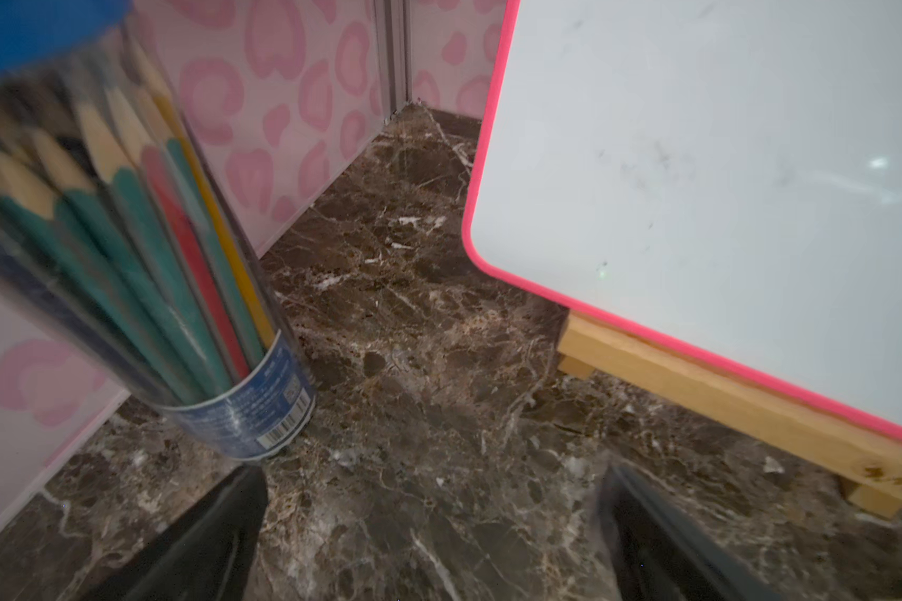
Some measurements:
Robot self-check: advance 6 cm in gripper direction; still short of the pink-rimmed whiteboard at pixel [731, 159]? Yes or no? yes
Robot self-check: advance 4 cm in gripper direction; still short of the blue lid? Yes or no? no
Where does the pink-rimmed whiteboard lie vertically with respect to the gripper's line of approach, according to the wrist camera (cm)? 6.5 up
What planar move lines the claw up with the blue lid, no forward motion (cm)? 7.5 left and 10.0 up
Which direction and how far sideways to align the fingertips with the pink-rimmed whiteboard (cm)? 12.3 right
